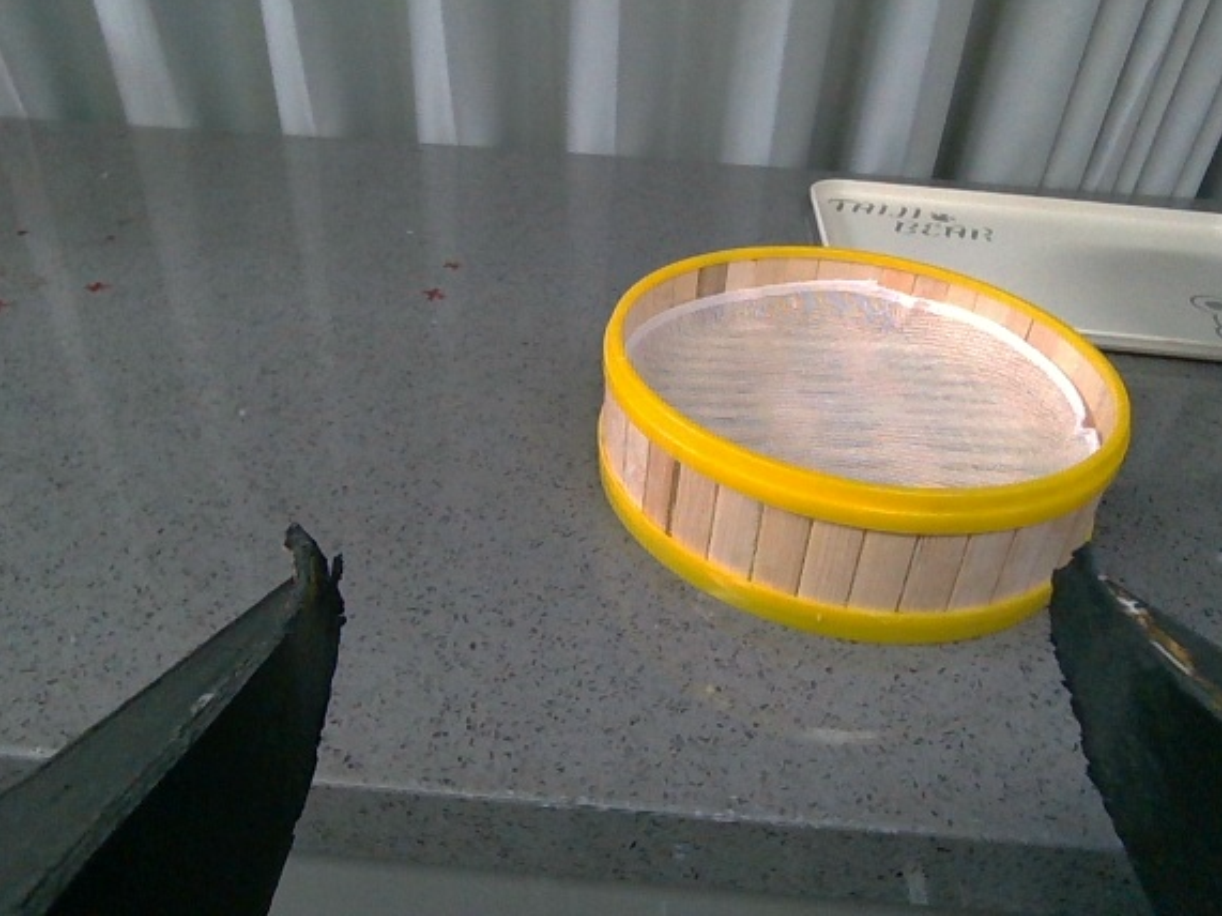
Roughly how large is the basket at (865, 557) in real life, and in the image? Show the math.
Real size ~ 18.4 cm
Edge pixels: (606, 395), (1101, 494)
Size in the image = sqrt((1101 - 606)**2 + (494 - 395)**2) = 505 px
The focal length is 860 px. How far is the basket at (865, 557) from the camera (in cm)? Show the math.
Depth = focal length * real size / size in the image = 860 * 18.4 / 505 = 31.3 cm
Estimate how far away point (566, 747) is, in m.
0.267
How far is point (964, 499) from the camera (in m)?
0.281
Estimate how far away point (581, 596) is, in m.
0.322
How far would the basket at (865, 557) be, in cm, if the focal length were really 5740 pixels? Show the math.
Depth = focal length * real size / size in the image = 5740 * 18.4 / 505 = 209.1 cm
